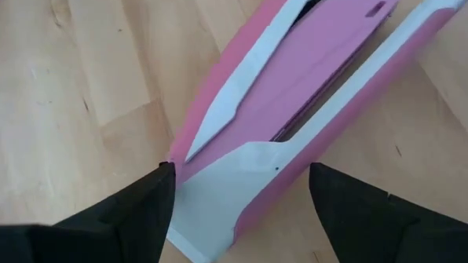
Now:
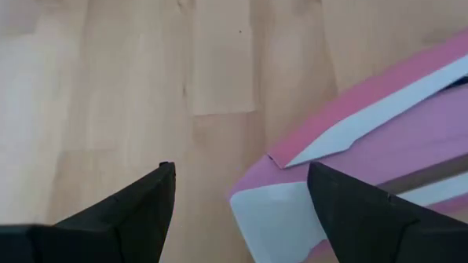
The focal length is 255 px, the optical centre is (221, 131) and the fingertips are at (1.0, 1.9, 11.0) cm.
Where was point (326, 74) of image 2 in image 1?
[206, 42]
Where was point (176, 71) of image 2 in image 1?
[73, 90]
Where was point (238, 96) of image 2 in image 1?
[133, 93]
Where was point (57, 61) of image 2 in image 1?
out of view
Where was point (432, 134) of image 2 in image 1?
[297, 71]
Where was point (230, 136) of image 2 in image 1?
[137, 132]
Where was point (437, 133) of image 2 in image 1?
[301, 69]
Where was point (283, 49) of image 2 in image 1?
[162, 33]
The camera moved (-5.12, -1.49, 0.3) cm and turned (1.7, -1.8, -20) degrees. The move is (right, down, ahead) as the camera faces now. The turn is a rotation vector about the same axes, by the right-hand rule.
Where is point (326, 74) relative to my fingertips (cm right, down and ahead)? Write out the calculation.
In image 1: (206, 42)
Lens distortion: small
With the camera's turn undone = (206, 42) rotated by (-1.7, 1.8, 20) degrees = (244, 52)
Shift in x = 244 - 326 = -82 px
Pixels from centre = 244 - 221 = 23 px
Depth = (focal length * move right - pixels from centre * move ahead) / shift = (255 * (-5.12) - 23 * 0.3) / (-82) = (-1305.6 - 6.9) / (-82) = -1312.5 / (-82) = 16.0 cm
Right of the camera = (x - centre x) * depth / focal length = (326 - 221) * 16.0 / 255 = 6.6 cm
Down from the camera = (y - centre y) * depth / focal length = (74 - 131) * 16.0 / 255 = -3.6 cm
From the fingertips = (right, down, depth) - fingertips = (6.6, -3.6, 16.0) - (1.0, 1.9, 11.0) = (5.6, -5.5, 5.0) cm
Between the fingers? no
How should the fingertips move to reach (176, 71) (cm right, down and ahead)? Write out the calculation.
In image 1: (73, 90)
Lens distortion: small
With the camera's turn undone = (73, 90) rotated by (-1.7, 1.8, 20) degrees = (105, 53)
Shift in x = 105 - 176 = -71 px
Pixels from centre = 105 - 221 = -116 px
Depth = (focal length * move right - pixels from centre * move ahead) / shift = (255 * (-5.12) - (-116) * 0.3) / (-71) = (-1305.6 - (-34.8)) / (-71) = -1270.8 / (-71) = 17.9 cm
Right of the camera = (x - centre x) * depth / focal length = (176 - 221) * 17.9 / 255 = -3.2 cm
Down from the camera = (y - centre y) * depth / focal length = (71 - 131) * 17.9 / 255 = -4.2 cm
From the fingertips = (right, down, depth) - fingertips = (-3.2, -4.2, 17.9) - (1.0, 1.9, 11.0) = (-4.2, -6.1, 6.9) cm
Between the fingers? no
